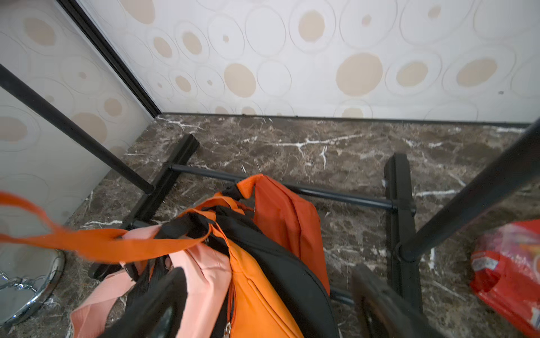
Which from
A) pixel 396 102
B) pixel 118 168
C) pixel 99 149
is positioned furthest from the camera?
pixel 396 102

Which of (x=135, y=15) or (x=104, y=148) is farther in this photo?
(x=135, y=15)

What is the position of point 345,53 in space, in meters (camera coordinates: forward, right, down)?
(0.441, 0.179, -0.249)

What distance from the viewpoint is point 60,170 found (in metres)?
0.561

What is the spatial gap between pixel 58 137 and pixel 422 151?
0.969m

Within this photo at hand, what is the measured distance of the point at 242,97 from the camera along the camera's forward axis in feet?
2.055

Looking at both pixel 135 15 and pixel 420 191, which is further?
pixel 135 15

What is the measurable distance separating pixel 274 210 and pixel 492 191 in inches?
10.41

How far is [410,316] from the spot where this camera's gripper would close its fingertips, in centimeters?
5.7

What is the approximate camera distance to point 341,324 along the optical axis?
0.284 m

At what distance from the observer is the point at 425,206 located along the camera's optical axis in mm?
355

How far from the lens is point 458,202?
0.170 m

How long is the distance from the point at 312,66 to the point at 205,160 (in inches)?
14.98

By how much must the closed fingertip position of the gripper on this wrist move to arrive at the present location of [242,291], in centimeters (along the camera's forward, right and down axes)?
(13.5, -3.3, 9.0)

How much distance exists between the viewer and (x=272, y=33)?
456mm

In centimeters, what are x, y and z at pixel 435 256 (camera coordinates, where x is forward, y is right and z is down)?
(30.9, 27.4, 13.5)

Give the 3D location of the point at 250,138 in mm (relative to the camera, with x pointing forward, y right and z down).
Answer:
(568, -56, -84)

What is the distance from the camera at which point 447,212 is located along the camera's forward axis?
0.185 metres

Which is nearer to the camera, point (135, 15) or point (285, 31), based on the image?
point (285, 31)

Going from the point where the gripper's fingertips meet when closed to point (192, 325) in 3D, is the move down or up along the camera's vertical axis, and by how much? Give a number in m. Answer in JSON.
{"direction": "down", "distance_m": 0.113}

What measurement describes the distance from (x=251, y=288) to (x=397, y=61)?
50.9 centimetres

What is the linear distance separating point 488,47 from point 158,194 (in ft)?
2.525

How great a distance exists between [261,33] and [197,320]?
0.534 metres

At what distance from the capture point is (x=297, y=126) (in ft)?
1.816

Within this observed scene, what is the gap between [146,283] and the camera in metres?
0.279

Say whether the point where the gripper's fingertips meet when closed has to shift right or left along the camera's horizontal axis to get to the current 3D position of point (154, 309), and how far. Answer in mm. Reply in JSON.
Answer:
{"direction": "left", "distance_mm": 43}

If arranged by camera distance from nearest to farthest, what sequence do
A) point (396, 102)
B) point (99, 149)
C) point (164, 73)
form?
point (99, 149)
point (396, 102)
point (164, 73)
